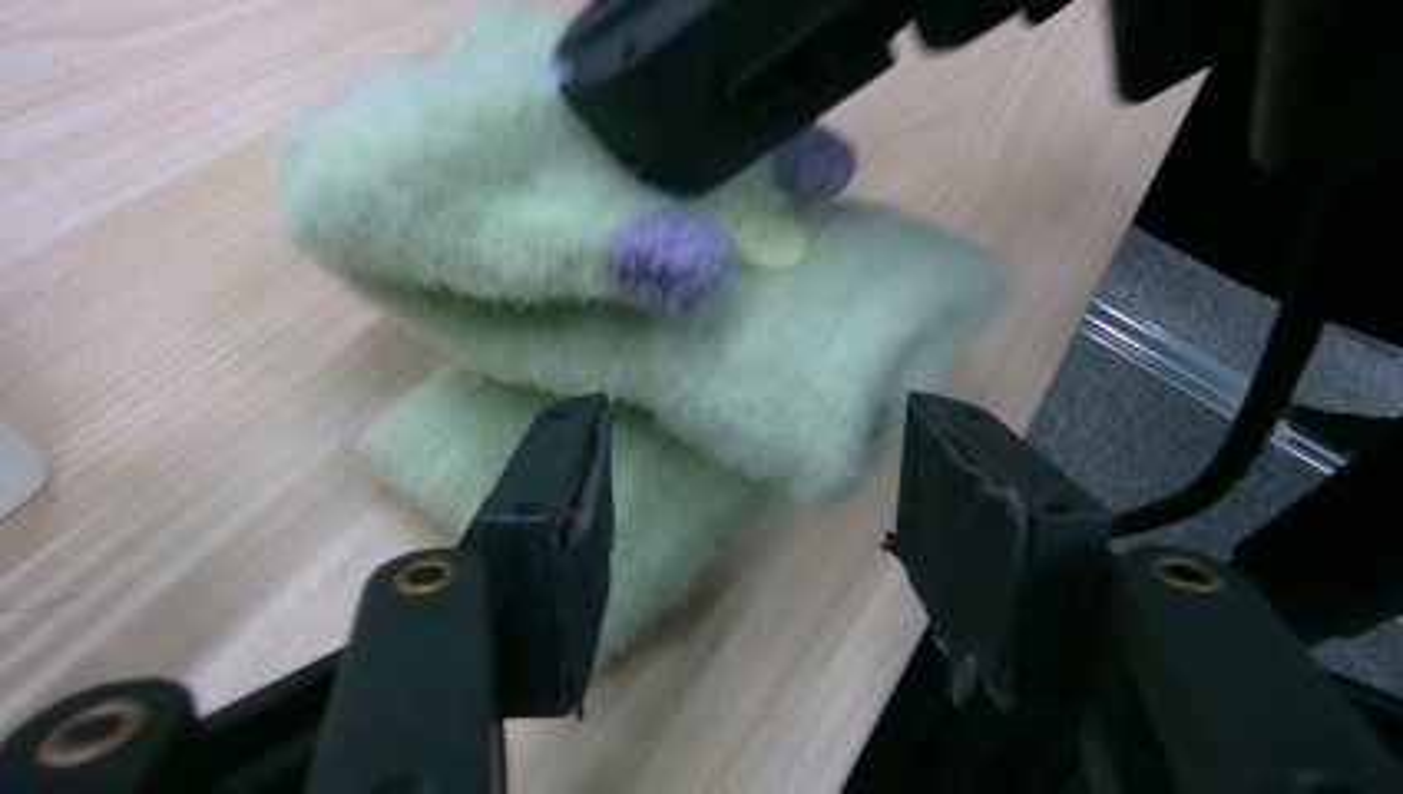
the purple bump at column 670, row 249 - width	1.6 cm
